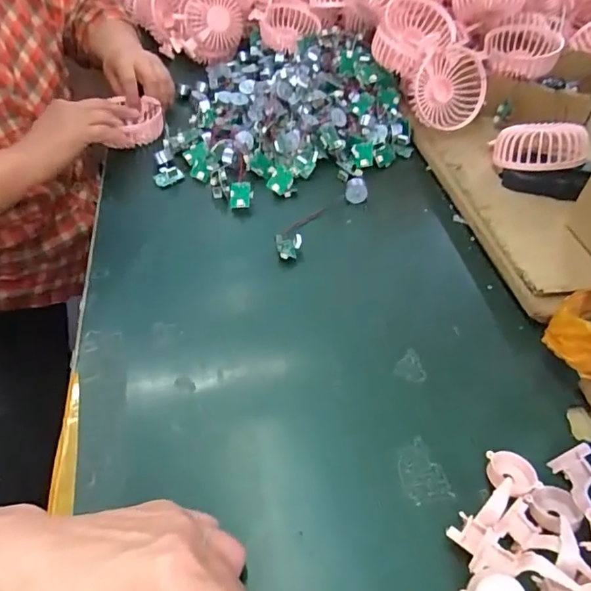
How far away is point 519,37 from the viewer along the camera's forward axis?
2.064 feet

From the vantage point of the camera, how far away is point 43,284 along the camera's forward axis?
73.6cm

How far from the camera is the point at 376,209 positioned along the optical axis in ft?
1.726

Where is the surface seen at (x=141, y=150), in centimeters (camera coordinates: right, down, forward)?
(-18.6, -17.5, 59.4)

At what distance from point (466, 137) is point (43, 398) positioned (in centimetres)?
92.9

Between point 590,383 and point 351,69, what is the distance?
455mm

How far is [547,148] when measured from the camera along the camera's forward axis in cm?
48.3

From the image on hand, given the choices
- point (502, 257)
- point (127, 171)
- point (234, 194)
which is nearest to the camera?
point (502, 257)

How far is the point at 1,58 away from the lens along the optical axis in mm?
628

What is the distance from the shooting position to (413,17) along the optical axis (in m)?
0.610

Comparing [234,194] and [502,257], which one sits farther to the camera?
[234,194]

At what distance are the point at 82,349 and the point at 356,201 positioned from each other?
306 mm

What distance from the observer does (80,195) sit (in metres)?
0.748

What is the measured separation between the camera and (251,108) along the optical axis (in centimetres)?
61.8

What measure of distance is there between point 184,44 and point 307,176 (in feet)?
1.112

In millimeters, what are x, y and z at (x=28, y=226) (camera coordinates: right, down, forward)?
(-372, -96, 684)

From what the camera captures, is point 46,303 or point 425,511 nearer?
point 425,511

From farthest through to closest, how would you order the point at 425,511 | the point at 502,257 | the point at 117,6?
the point at 117,6
the point at 502,257
the point at 425,511

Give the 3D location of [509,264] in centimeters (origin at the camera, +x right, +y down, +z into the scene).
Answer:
(19.0, -2.8, 43.6)

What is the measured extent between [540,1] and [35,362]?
107.0 centimetres

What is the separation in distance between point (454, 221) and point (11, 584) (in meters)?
0.460

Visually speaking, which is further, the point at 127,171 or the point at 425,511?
the point at 127,171

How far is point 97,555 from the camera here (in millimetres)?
218
